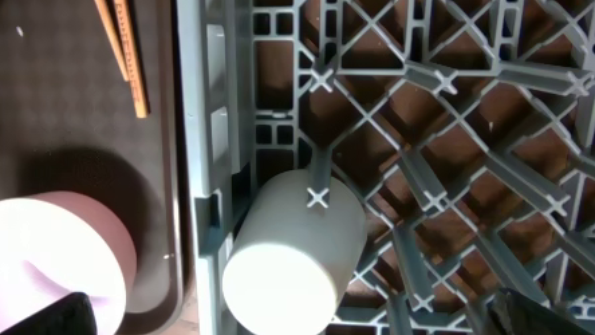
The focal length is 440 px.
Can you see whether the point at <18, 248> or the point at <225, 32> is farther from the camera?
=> The point at <18, 248>
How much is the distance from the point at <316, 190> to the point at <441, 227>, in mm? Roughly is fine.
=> 119mm
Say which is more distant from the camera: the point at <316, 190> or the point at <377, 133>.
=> The point at <377, 133>
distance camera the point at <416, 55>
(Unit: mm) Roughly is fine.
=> 261mm
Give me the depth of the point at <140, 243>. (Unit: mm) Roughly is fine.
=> 321mm
